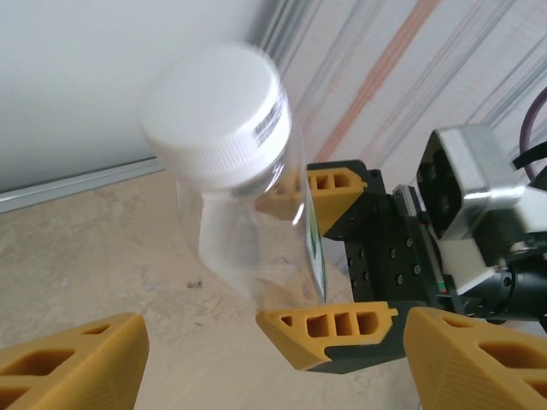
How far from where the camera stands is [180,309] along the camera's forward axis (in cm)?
53.5

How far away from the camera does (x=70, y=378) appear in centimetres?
6.1

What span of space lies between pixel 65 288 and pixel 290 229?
1.592 feet

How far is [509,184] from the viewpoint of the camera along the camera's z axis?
13.0cm

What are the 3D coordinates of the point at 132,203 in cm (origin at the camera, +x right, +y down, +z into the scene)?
(-27.0, 0.2, 64.9)

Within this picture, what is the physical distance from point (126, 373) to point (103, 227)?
0.560 meters

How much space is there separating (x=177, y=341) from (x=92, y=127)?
0.445m

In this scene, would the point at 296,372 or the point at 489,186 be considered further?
the point at 296,372

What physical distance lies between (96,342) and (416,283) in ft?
0.515

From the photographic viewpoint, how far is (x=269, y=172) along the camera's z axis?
0.094 metres

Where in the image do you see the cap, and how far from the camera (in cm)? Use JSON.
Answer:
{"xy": [218, 106], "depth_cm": 8.2}

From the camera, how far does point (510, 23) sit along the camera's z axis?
54.9 cm

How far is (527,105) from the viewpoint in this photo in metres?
0.567

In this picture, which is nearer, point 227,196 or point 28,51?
point 227,196

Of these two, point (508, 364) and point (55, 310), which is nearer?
point (508, 364)

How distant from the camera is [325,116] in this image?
2.525 ft

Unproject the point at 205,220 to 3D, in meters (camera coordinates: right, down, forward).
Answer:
(-0.020, 0.006, 0.104)

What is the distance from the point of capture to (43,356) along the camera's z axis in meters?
0.072
